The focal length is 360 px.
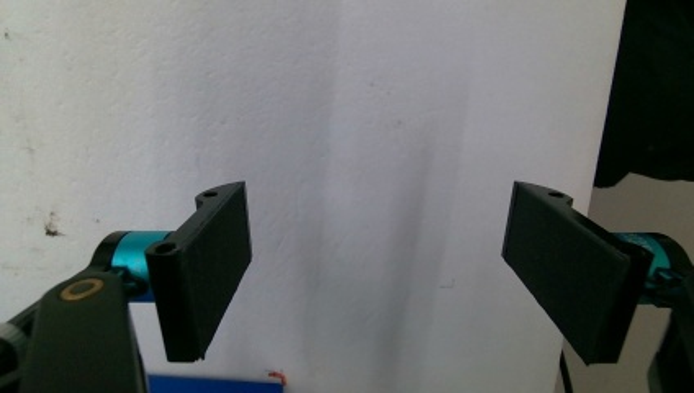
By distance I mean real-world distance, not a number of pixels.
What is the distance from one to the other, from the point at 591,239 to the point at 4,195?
0.242 meters

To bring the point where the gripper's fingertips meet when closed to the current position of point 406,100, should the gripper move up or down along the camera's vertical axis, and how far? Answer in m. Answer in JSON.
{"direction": "up", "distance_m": 0.049}

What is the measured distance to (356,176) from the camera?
16.3cm

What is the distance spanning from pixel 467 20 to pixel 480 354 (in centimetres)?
16.1

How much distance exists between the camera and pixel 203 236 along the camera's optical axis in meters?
0.074

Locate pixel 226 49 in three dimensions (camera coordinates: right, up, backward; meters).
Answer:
(-0.052, 0.063, -0.152)

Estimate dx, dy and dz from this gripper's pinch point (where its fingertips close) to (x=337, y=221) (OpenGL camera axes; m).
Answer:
(-0.014, -0.004, -0.056)

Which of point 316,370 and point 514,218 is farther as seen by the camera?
point 316,370

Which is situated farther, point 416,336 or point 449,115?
point 416,336

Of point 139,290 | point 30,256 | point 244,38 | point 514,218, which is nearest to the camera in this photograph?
point 139,290

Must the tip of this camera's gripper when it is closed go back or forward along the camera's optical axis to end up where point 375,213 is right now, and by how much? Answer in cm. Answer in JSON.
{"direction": "forward", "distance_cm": 5.4}

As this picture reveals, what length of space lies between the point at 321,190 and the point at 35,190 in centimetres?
14.1

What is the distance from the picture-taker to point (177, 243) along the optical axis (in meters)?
0.068

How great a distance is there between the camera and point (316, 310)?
0.182 meters

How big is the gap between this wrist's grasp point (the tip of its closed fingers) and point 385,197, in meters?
0.053

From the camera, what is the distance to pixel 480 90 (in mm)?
151

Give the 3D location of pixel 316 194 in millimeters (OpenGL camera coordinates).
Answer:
(-14, 1, -166)

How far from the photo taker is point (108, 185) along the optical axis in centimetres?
17.0

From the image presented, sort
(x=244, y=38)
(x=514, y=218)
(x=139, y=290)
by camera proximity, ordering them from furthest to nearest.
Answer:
(x=244, y=38) > (x=514, y=218) > (x=139, y=290)

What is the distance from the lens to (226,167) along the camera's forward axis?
0.542 feet

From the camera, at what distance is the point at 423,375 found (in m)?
0.189

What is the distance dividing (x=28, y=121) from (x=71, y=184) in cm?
3.3

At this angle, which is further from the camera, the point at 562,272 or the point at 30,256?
the point at 30,256

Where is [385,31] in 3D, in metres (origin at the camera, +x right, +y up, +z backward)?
(0.016, 0.068, -0.147)

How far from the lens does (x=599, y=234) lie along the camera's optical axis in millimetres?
72

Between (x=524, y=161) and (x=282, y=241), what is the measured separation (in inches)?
4.64

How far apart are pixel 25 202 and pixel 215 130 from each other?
10.5 centimetres
